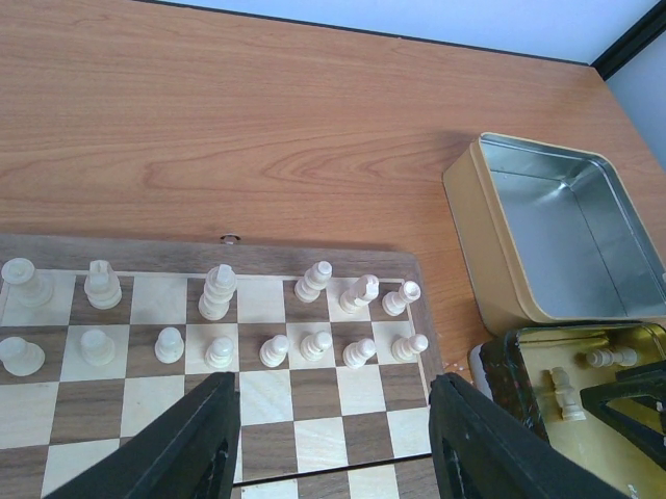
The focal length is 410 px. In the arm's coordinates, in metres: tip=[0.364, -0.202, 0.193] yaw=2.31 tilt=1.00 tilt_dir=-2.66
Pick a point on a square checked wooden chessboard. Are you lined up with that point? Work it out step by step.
Square checked wooden chessboard: pixel (323, 415)
Where the gripper would land, going straight down: (227, 447)
Offset right in the image ≈ 0.051 m
Offset up in the image ≈ 0.019 m
Image right, in the arm's axes = (cos(yaw), sin(yaw)) = (cos(2.31), sin(2.31)) = (-0.674, 0.739)
Image up, in the arm's axes = (-sin(yaw), cos(yaw)) = (-0.739, -0.674)
Move = offset right × image right + offset up × image up = 0.051 × (-0.674, 0.739) + 0.019 × (-0.739, -0.674) = (-0.048, 0.025) m
New position = tip + move = (0.364, -0.202) + (-0.048, 0.025) = (0.316, -0.177) m
Distance to move = √((-0.048)² + 0.025²) = 0.054 m
Lined up (within 0.02 m)? 0.054 ≥ 0.02, so no
